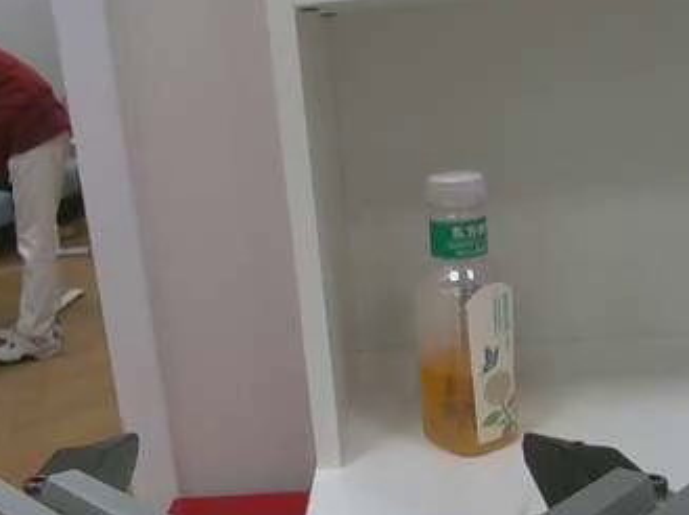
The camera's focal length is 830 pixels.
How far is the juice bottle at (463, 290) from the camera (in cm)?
60.0
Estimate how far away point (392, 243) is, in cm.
79.9
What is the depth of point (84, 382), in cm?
294.4
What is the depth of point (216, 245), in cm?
83.3
